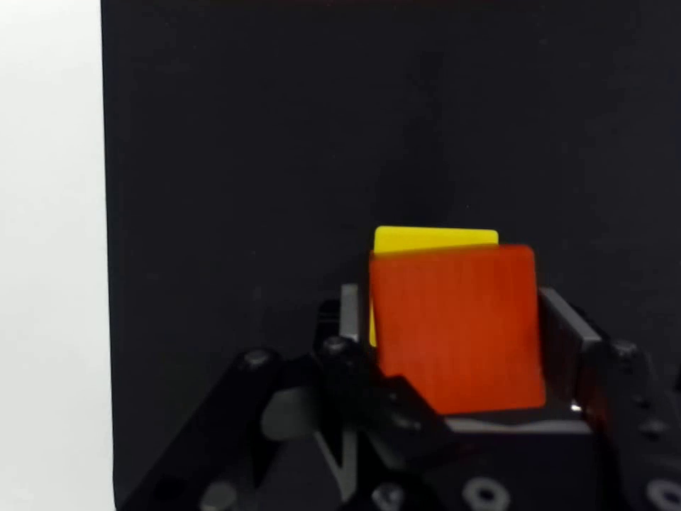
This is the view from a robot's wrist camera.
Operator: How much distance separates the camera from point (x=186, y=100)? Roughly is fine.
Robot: ~316 mm
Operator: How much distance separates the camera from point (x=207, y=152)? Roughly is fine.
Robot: ~319 mm
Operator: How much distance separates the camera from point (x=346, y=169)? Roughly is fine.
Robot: ~313 mm
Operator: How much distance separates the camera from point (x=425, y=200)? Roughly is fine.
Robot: ~311 mm
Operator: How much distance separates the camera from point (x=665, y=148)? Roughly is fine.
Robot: ~296 mm
